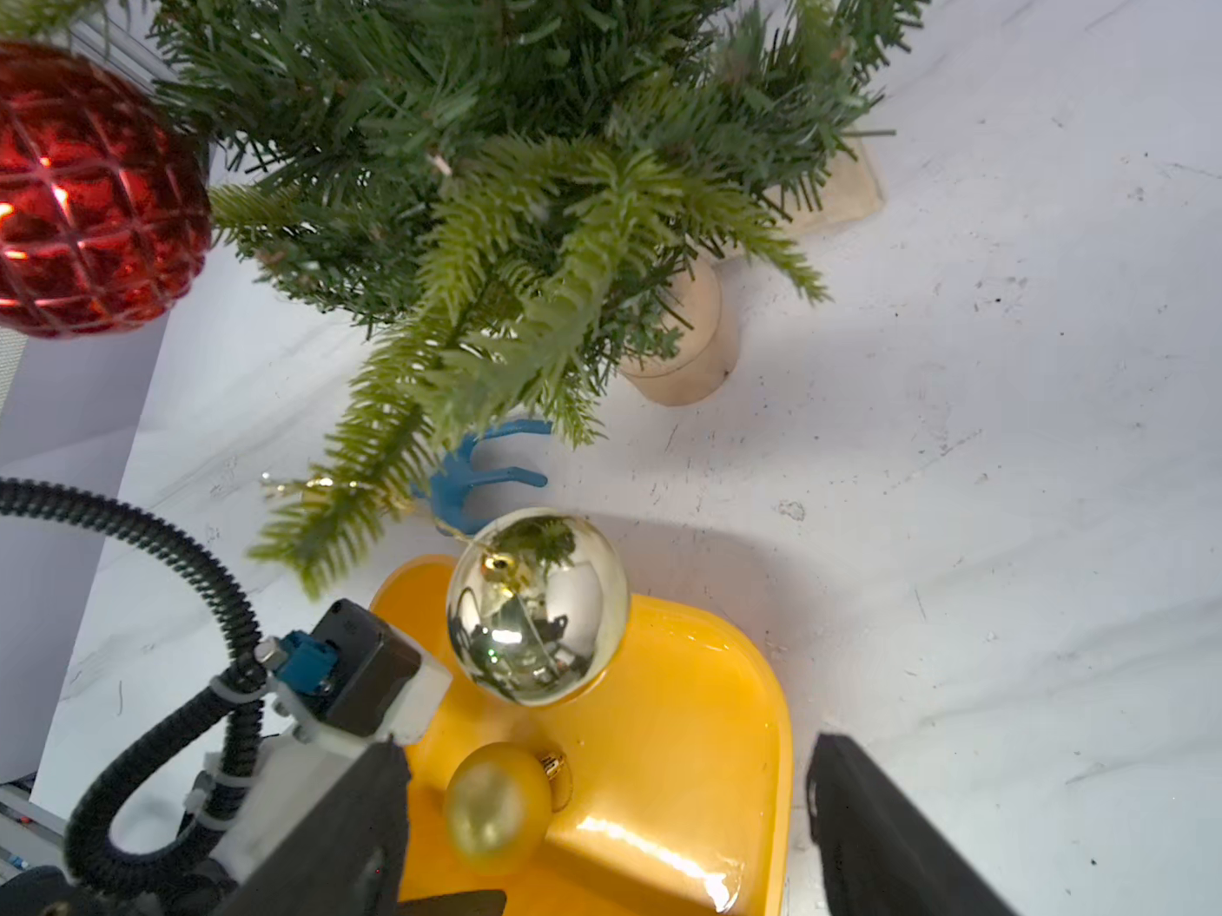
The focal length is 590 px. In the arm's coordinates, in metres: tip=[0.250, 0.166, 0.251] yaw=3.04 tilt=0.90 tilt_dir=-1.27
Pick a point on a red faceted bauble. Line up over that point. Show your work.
Red faceted bauble: pixel (24, 173)
Going straight down, the gripper lands at: (811, 699)
Error right in the image ≈ -0.103 m
Error up in the image ≈ 0.102 m
Image right, in the arm's axes = (cos(yaw), sin(yaw)) = (cos(3.04), sin(3.04)) = (-0.995, 0.101)
Image up, in the arm's axes = (-sin(yaw), cos(yaw)) = (-0.101, -0.995)
Move = error right × image right + error up × image up = -0.103 × (-0.995, 0.101) + 0.102 × (-0.101, -0.995) = (0.092, -0.112) m
Goal = tip + move = (0.250, 0.166) + (0.092, -0.112) = (0.342, 0.054) m
Distance to move = √(0.092² + (-0.112)²) = 0.145 m
Already lined up (within 0.02 m)? 0.145 ≥ 0.02, so no
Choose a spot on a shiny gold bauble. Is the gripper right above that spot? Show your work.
Shiny gold bauble: pixel (539, 589)
Going straight down, the gripper lands at: (811, 699)
Error right in the image ≈ -0.056 m
Error up in the image ≈ 0.036 m
Image right, in the arm's axes = (cos(yaw), sin(yaw)) = (cos(3.04), sin(3.04)) = (-0.995, 0.101)
Image up, in the arm's axes = (-sin(yaw), cos(yaw)) = (-0.101, -0.995)
Move = error right × image right + error up × image up = -0.056 × (-0.995, 0.101) + 0.036 × (-0.101, -0.995) = (0.052, -0.041) m
Goal = tip + move = (0.250, 0.166) + (0.052, -0.041) = (0.302, 0.125) m
Distance to move = √(0.052² + (-0.041)²) = 0.066 m
Lined up (within 0.02 m)? 0.066 ≥ 0.02, so no
